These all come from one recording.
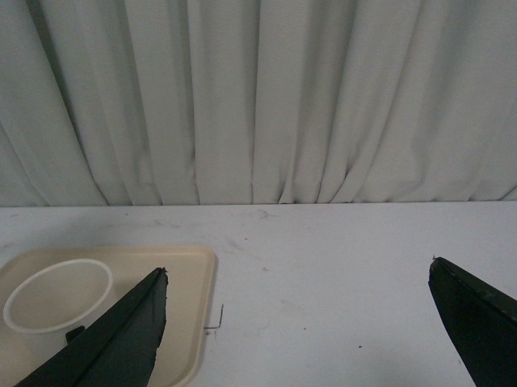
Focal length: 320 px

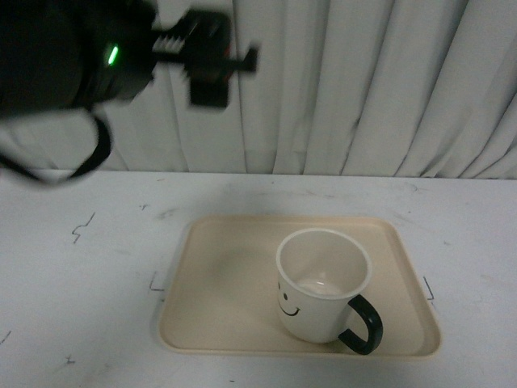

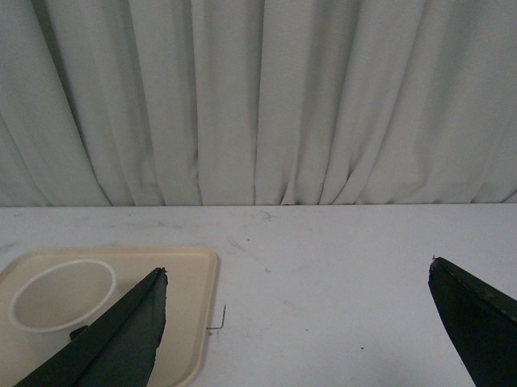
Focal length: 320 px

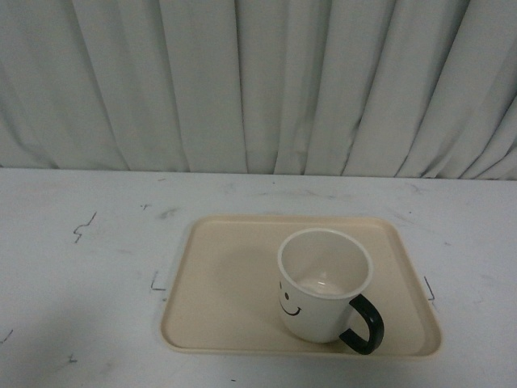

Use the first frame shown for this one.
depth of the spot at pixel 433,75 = 48.9 centimeters.
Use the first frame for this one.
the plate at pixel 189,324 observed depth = 39.4 centimeters.
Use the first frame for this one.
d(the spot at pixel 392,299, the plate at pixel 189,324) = 26.7 centimeters.
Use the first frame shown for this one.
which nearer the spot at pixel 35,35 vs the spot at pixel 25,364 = The spot at pixel 25,364.
